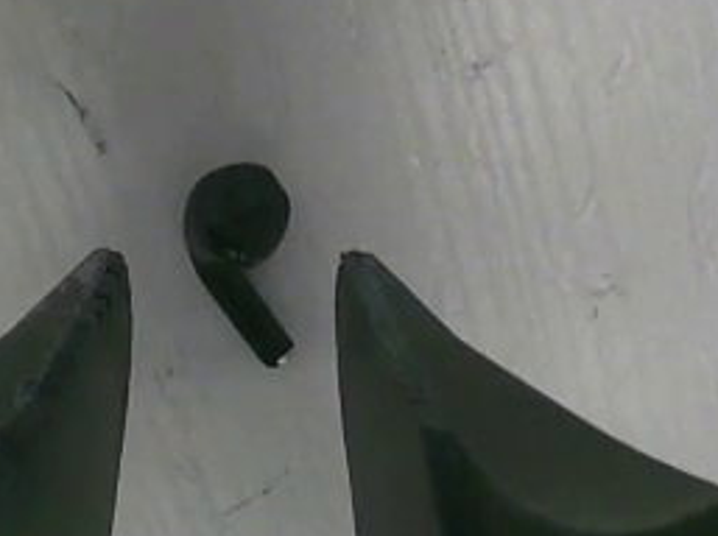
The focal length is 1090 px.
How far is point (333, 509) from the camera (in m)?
0.180
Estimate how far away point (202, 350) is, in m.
0.175
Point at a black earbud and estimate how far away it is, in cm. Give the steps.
Position in the image: (236, 233)
Edges: (235, 163), (238, 333)
Size in the image = √((238 − 235)² + (333 − 163)²) = 170 px
Real size ≈ 2.7 cm
Distance = focal length × real size / size in the image = 1090 × 2.7 / 170 = 17.3 cm
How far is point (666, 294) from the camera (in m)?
0.172
